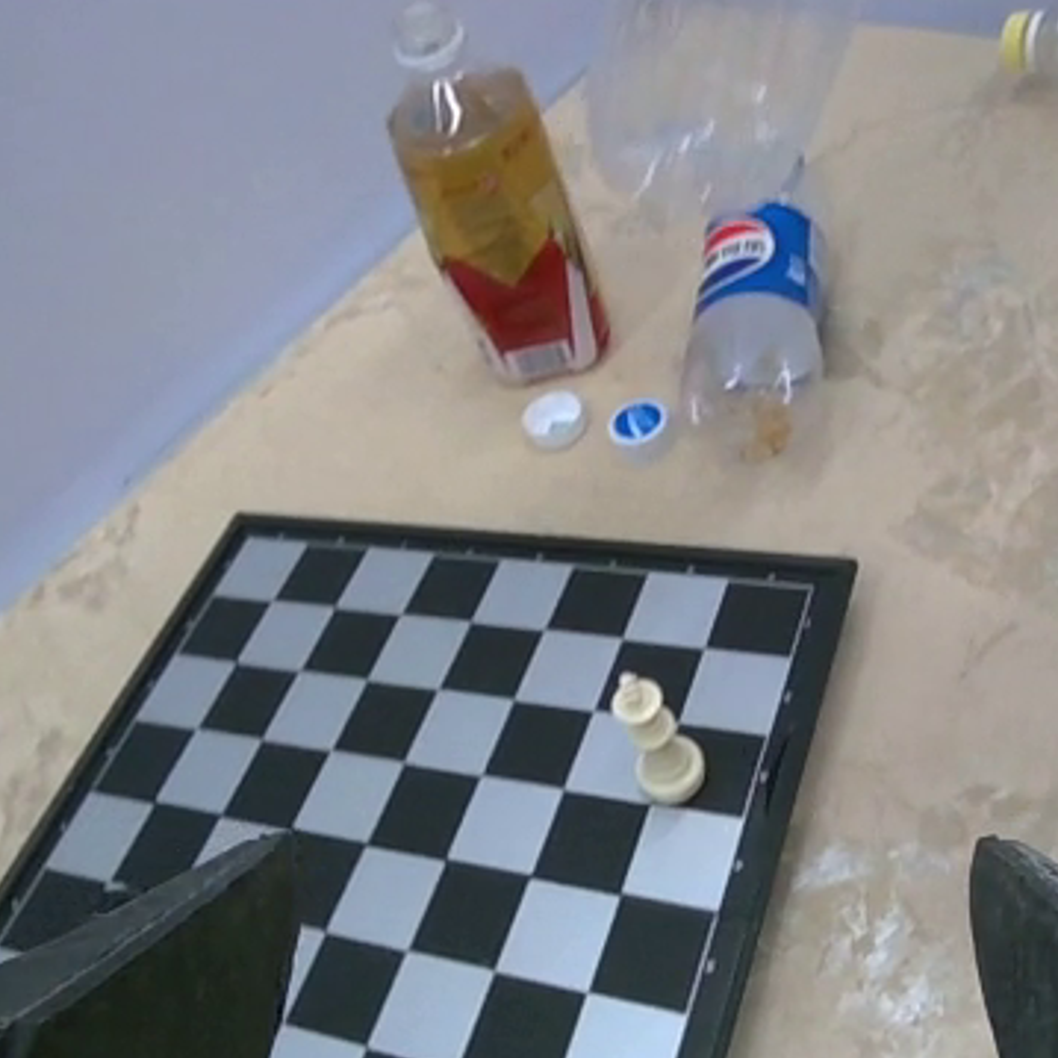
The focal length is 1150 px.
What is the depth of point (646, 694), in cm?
38.3
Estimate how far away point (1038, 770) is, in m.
0.416
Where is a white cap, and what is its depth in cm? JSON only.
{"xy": [555, 419], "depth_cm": 57.9}
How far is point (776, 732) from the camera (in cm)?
42.6
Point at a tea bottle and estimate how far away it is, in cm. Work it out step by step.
Location: (499, 207)
Edge pixels: (416, 216), (558, 168)
Size in the image = √((558 - 416)² + (216 - 168)²) = 150 px
True size ≈ 7.0 cm
Distance from the camera = focal length · true size / size in the image = 1150 · 7.0 / 150 = 53.7 cm
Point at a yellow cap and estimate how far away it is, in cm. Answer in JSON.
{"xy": [1018, 36], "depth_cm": 64.1}
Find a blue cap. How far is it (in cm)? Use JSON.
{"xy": [638, 422], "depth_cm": 55.4}
